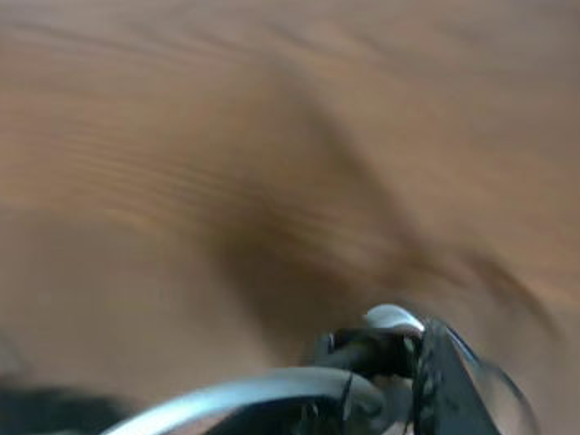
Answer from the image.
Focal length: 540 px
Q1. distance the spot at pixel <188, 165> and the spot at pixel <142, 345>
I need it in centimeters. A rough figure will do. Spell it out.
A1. eighteen centimetres

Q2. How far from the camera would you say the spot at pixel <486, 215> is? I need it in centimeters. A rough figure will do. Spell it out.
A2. forty-four centimetres

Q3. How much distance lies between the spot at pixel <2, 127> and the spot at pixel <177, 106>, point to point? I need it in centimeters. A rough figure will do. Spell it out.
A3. twenty-five centimetres

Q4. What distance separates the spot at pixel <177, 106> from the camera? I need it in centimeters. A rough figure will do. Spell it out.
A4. sixty centimetres

